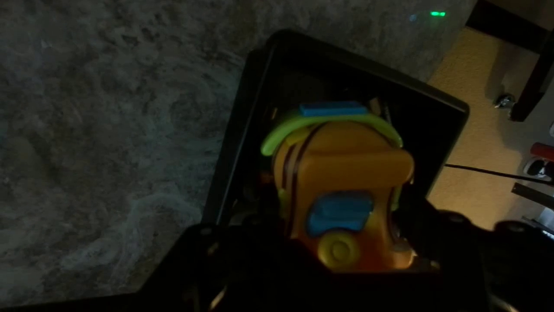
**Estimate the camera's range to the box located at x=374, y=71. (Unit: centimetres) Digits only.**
16.9

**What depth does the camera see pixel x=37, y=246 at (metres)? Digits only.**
0.170

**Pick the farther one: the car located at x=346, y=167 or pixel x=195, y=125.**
pixel x=195, y=125

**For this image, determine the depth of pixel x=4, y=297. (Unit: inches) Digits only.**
6.8

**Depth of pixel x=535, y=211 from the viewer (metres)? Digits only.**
2.275

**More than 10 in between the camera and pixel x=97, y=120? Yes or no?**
No

